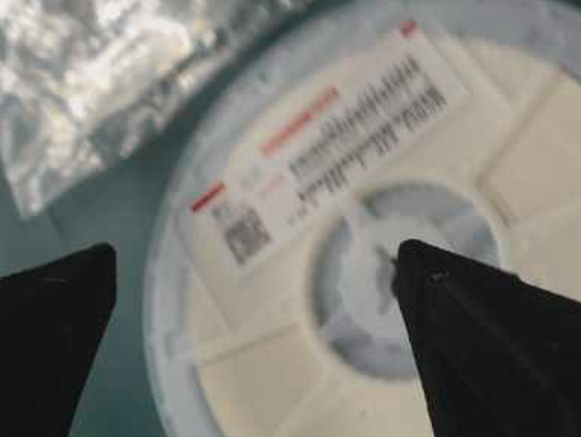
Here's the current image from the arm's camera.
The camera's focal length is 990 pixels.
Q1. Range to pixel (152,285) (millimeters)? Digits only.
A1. 327

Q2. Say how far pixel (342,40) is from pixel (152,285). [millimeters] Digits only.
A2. 101

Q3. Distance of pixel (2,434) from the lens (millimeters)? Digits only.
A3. 126

